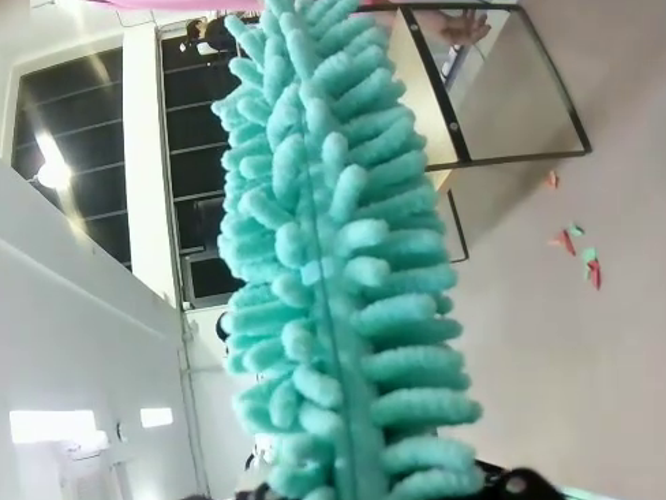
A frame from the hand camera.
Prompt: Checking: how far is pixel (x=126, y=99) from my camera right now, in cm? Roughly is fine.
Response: 572 centimetres

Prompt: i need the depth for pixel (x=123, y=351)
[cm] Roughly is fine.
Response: 401 centimetres

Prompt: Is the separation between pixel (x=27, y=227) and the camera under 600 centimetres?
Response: yep

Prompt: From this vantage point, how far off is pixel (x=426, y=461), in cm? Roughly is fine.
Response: 9 centimetres

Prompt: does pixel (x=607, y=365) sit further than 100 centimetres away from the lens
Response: nope

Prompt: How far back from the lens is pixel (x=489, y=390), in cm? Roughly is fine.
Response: 83 centimetres

